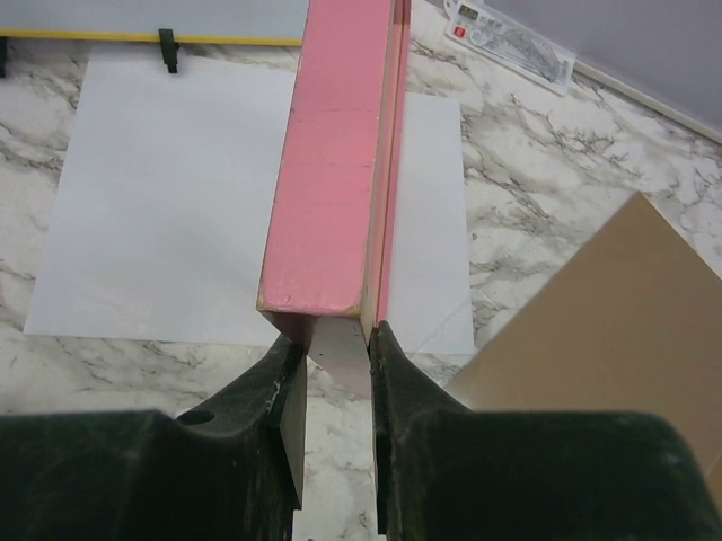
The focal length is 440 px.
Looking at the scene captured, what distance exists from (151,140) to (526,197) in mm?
402

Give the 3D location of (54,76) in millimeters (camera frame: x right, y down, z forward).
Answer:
(-298, -190, 420)

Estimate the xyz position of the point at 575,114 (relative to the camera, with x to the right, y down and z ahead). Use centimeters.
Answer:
(27.1, -20.5, 56.3)

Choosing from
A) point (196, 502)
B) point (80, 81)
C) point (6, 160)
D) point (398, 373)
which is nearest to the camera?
point (196, 502)

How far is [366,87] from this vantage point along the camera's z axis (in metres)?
0.109

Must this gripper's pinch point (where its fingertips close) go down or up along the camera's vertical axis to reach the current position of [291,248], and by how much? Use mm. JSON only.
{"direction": "up", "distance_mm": 25}

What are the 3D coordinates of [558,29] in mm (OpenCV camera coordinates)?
(255, -321, 574)

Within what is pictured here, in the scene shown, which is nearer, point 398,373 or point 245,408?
point 245,408

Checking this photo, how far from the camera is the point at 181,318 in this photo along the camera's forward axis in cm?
38.4

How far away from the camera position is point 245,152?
17.43 inches

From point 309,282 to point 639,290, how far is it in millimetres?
524

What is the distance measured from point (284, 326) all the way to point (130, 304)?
329 millimetres

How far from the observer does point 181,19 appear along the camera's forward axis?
430 millimetres

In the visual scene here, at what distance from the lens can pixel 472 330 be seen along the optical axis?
444 mm

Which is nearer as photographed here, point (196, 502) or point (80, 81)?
point (196, 502)

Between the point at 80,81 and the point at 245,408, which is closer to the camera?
the point at 245,408

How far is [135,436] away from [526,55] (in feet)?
2.126

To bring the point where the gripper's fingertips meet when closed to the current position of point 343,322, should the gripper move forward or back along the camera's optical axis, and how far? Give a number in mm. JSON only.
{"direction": "back", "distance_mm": 50}

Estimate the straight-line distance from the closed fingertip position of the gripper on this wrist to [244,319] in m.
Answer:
0.269

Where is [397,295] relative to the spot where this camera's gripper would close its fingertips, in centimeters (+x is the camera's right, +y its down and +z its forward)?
(3.8, 0.2, 28.7)

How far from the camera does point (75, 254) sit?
1.245ft

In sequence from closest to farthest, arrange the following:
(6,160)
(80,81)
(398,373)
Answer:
(398,373), (6,160), (80,81)

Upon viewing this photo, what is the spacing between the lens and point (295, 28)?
466 millimetres

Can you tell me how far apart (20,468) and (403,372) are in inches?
2.97

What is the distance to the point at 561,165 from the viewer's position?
1.749ft

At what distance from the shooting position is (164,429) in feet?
0.135

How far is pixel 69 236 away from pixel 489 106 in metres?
0.467
